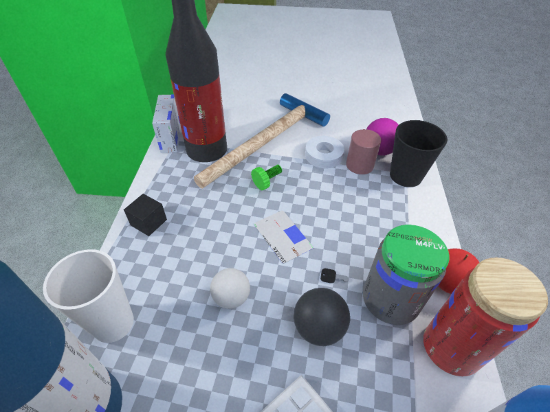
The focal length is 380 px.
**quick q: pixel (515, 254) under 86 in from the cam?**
Yes

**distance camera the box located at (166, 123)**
Its depth is about 25.3 in.

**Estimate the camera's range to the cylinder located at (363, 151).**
Close to 24.4 in.

